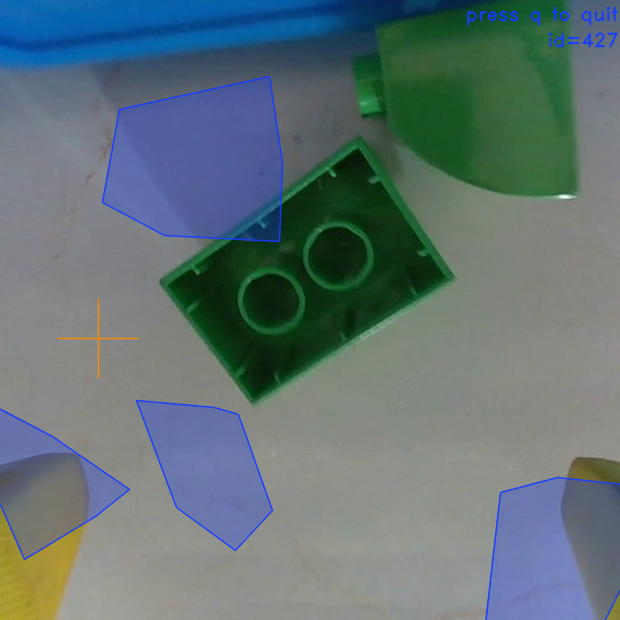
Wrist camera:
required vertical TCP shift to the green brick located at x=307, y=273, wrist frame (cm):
up by 2.7
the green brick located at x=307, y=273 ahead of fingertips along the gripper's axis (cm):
2.8
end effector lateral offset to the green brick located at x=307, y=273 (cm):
left by 0.4
